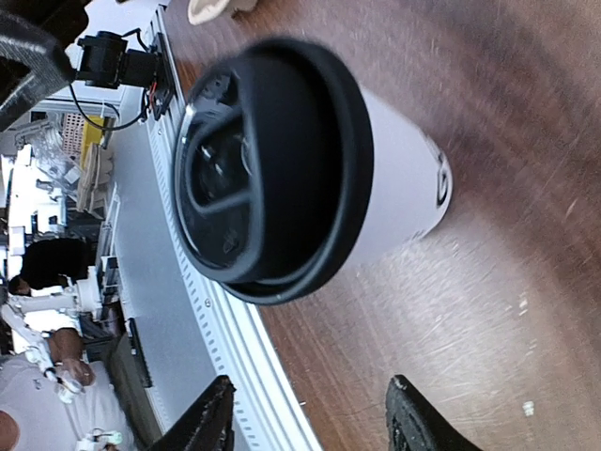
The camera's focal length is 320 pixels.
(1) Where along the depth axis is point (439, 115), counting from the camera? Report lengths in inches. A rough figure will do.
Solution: Approximately 6in.
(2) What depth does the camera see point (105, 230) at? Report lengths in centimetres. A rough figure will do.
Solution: 74cm or so.
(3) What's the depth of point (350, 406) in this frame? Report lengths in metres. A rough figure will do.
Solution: Its depth is about 0.21m.
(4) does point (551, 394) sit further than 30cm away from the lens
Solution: no
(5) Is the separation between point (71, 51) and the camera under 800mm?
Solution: yes
